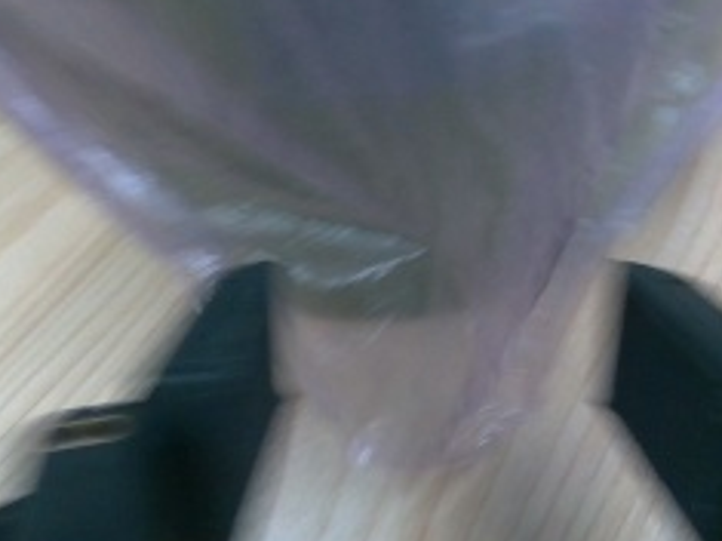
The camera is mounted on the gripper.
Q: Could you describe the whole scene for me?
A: A translucent plastic bag with a pinkish-purple tint fills the upper part of the view and narrows toward the bottom, with something greenish-grey showing through it. Two dark gripper fingers sit on either side of its narrow end. Pale wood with visible grain lies below, and the image is quite blurry.
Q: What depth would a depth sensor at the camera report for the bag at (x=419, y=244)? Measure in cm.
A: ~16.4 cm.
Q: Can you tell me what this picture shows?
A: A blurry close-up of a translucent, pinkish-purple plastic bag between two dark gripper fingers, over a light wooden surface.
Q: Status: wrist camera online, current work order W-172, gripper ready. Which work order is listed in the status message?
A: W-172
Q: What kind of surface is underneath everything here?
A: Light-coloured wood with visible grain
